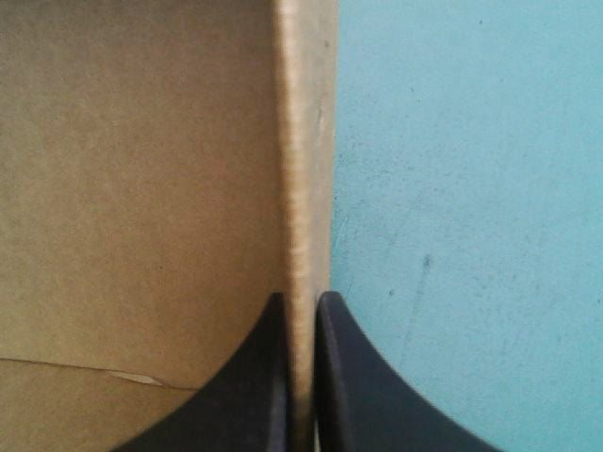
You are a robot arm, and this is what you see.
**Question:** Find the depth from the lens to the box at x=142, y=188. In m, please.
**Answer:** 0.178 metres

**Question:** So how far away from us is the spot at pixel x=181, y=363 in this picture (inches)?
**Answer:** 7.7 inches

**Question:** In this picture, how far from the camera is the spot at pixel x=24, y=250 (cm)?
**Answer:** 19.3 centimetres

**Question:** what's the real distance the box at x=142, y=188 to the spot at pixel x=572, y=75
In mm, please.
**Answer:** 372 millimetres

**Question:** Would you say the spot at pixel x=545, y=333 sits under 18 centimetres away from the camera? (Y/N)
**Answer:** N

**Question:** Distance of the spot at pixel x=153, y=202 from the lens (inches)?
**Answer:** 7.0 inches

